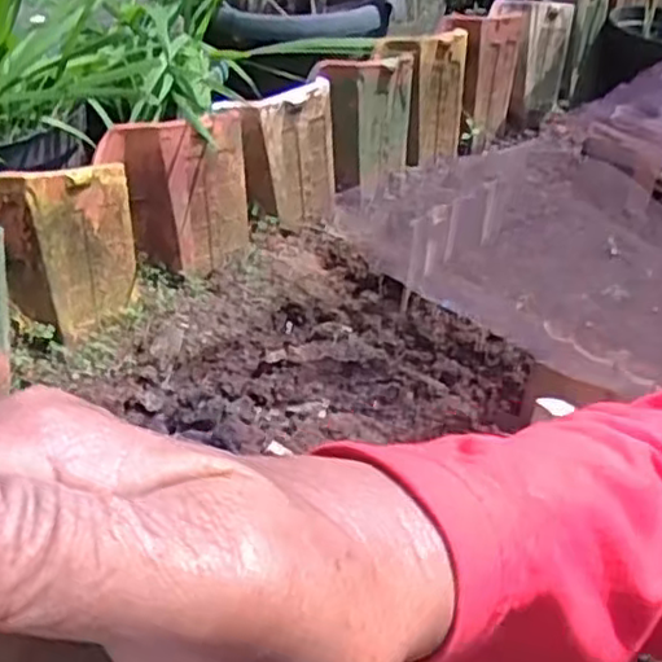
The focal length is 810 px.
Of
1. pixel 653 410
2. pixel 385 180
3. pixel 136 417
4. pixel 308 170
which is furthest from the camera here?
pixel 385 180

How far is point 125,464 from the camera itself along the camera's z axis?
0.134 meters

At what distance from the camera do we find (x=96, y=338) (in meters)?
1.001

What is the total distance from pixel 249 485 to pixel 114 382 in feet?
2.774

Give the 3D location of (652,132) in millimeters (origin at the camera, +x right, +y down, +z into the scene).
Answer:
(519, -320, 1313)

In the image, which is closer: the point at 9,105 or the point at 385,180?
the point at 9,105

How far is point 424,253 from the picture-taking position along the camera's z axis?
1.084 meters

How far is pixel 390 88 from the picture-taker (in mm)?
1293

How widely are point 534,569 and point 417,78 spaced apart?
1.254 metres

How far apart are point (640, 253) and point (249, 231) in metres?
0.557

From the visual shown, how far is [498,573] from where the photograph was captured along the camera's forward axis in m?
0.185

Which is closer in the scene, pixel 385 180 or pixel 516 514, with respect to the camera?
pixel 516 514

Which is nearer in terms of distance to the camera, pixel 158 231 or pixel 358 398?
pixel 358 398

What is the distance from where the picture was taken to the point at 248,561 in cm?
12.4

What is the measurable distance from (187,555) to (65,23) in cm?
140.4

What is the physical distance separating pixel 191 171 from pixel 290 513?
975mm

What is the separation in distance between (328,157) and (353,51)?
20.9cm

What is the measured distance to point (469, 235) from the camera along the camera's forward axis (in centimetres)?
114.3

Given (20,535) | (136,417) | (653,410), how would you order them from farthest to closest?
(136,417) → (653,410) → (20,535)

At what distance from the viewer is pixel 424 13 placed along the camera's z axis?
5.763 ft

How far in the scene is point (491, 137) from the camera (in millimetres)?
1560

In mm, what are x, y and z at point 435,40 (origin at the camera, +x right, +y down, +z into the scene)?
(170, -471, 1310)

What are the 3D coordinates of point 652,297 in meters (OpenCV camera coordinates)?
(0.423, -0.045, 1.075)
